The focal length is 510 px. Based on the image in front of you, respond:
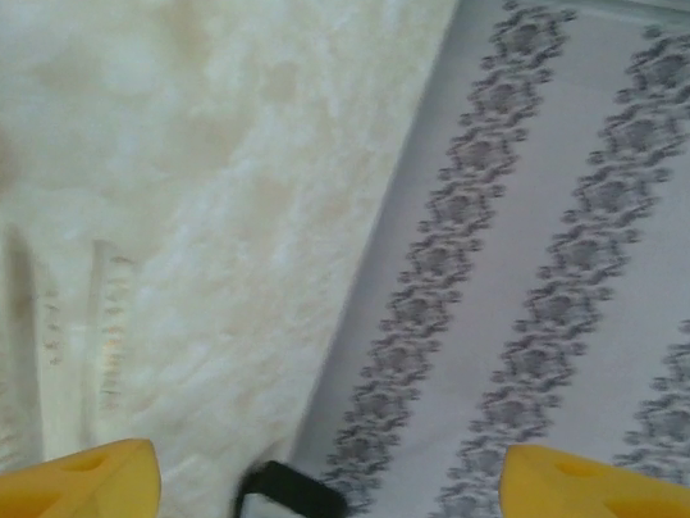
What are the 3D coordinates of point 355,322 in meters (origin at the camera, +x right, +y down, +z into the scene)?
(0.012, 0.074, 0.581)

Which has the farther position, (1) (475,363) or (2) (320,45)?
(1) (475,363)

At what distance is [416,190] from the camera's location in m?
0.556

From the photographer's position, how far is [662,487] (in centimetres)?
7.3

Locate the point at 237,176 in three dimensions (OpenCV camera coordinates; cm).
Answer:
(-6.0, -4.6, 28.3)

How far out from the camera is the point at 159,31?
0.655 feet

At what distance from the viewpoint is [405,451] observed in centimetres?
56.6

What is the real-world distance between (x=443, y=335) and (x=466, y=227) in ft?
0.387

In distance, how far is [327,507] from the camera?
17.77 inches

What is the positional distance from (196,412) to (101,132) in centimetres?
21.5

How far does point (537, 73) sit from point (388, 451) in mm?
434

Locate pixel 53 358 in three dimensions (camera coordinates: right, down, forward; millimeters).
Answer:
(-126, 43, 210)

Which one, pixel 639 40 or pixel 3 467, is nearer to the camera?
pixel 3 467

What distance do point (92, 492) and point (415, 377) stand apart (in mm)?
516

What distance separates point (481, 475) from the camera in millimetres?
537

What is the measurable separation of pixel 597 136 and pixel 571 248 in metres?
0.109

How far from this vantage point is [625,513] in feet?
0.232

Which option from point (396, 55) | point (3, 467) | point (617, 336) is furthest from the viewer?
point (617, 336)

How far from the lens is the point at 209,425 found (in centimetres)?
36.5

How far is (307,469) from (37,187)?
1.711 ft

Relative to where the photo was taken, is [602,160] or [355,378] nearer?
[602,160]

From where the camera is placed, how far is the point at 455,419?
54.6cm

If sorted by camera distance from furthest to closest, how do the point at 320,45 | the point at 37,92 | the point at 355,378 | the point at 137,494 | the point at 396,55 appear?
the point at 355,378
the point at 396,55
the point at 320,45
the point at 37,92
the point at 137,494
